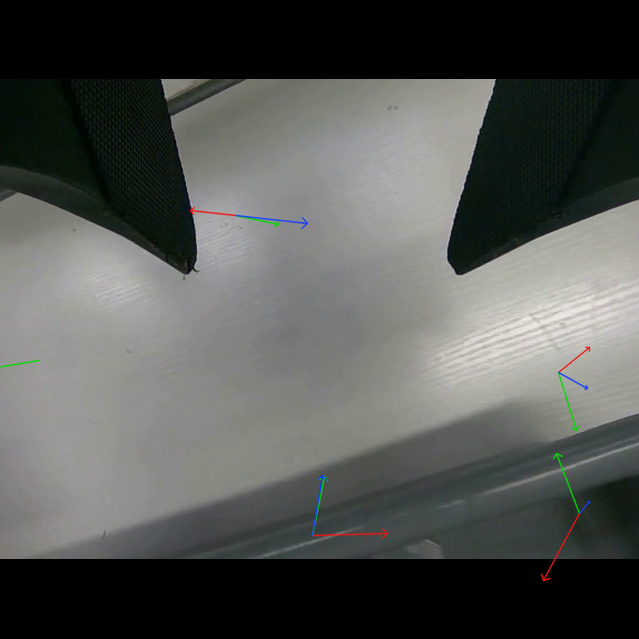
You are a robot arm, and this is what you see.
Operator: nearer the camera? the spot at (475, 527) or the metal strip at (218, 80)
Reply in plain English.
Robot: The spot at (475, 527) is in front.
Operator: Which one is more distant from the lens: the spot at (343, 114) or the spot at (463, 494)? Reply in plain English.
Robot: The farther one is the spot at (343, 114).
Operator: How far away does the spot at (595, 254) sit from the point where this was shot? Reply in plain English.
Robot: Depth: 302 mm.
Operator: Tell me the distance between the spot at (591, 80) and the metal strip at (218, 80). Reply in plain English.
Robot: My estimate is 369 mm.
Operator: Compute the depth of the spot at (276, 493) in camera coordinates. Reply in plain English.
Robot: 330 mm, roughly.
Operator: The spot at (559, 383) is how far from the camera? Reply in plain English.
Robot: Estimated at 298 mm.
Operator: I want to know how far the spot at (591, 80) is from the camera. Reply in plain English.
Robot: Looks like 77 mm.
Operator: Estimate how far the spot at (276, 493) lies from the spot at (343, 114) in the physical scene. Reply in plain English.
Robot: My estimate is 303 mm.
